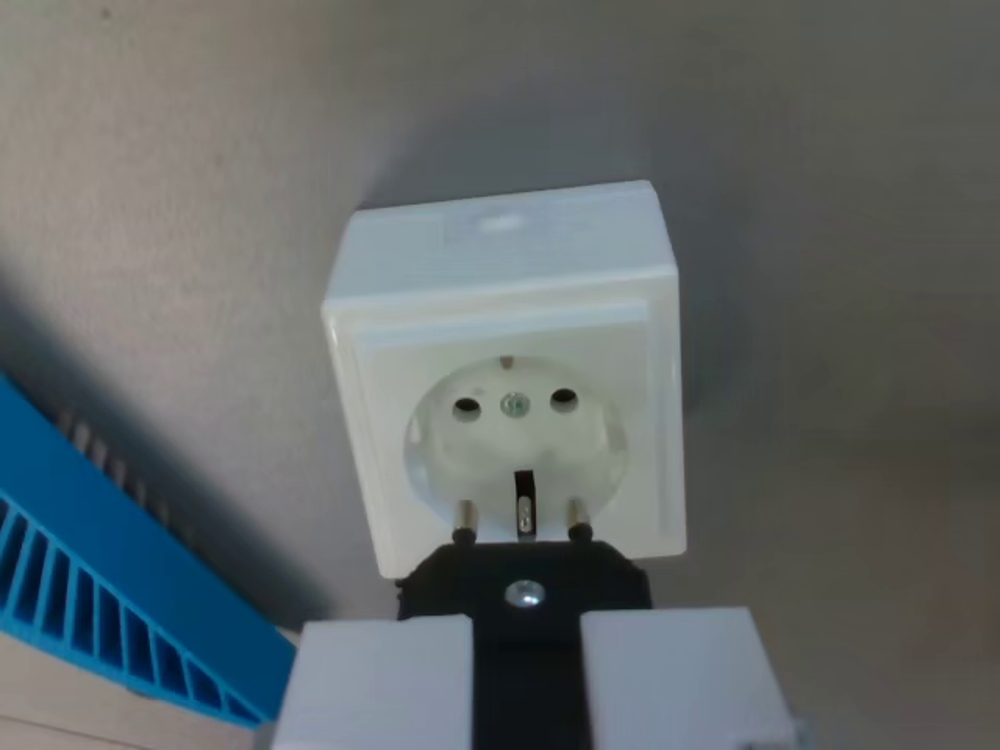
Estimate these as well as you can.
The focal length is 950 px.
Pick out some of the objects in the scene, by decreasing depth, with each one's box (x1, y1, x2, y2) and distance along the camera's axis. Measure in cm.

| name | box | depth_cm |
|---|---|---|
| blue plastic crate | [0, 377, 295, 727] | 21.1 |
| white power socket | [323, 181, 686, 578] | 15.6 |

